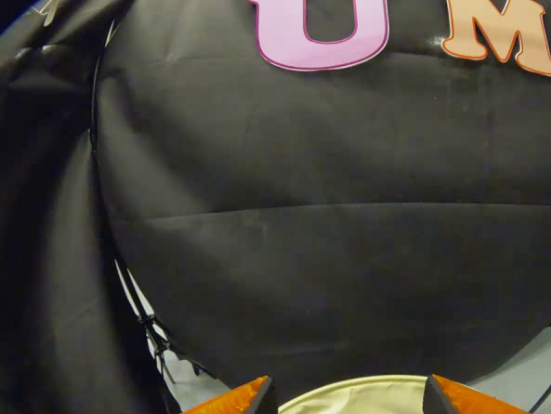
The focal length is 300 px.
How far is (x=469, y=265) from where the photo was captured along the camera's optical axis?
526mm

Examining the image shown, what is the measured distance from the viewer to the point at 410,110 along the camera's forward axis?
46.8 centimetres

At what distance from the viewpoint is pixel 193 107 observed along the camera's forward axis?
50.6cm

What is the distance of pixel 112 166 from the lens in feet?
1.72

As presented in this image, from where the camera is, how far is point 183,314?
1.983ft

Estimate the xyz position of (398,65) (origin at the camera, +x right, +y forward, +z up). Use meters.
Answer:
(0.198, 0.452, 0.302)

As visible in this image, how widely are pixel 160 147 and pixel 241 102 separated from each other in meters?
0.17

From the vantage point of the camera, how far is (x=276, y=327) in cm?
60.1

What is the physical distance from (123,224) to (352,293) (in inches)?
19.57

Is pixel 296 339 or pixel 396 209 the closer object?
pixel 396 209

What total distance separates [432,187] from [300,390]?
690 mm

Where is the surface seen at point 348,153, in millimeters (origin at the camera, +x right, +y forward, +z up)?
(123, 498, 109)

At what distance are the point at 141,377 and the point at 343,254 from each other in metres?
0.52

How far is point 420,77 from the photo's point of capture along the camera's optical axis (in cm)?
45.0

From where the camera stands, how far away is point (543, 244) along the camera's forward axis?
1.583ft

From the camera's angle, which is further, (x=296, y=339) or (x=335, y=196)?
(x=296, y=339)

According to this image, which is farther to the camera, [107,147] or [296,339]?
[296,339]

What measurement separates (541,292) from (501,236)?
0.975 feet

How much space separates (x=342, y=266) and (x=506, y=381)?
873 millimetres

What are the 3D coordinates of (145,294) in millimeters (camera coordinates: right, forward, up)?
(-299, 590, -200)

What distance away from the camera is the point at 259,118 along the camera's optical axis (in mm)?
503
